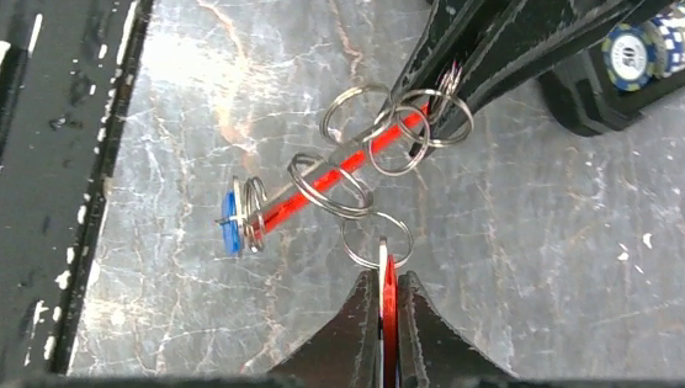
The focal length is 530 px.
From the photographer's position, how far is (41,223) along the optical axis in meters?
0.27

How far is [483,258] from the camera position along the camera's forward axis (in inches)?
13.05

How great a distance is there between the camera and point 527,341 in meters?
0.34

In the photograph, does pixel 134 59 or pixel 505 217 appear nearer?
pixel 134 59

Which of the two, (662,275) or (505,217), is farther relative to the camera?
(662,275)

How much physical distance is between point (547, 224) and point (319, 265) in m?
0.16

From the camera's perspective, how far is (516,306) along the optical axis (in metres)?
0.34

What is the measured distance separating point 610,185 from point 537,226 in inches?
2.64

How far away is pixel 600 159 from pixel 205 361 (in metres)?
0.29

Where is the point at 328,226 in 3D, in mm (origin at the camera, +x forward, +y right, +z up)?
(308, -7, -19)

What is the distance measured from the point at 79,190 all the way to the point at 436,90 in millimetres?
200

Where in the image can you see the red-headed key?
(387,330)

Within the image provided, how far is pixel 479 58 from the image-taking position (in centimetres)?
14.4

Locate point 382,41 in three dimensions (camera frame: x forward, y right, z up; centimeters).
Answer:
(32.1, 2.5, 9.1)

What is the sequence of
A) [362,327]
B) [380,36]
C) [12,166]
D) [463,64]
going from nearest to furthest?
[362,327] < [463,64] < [12,166] < [380,36]

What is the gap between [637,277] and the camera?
36.2 centimetres

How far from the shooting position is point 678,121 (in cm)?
37.6

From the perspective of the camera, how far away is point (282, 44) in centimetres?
30.6
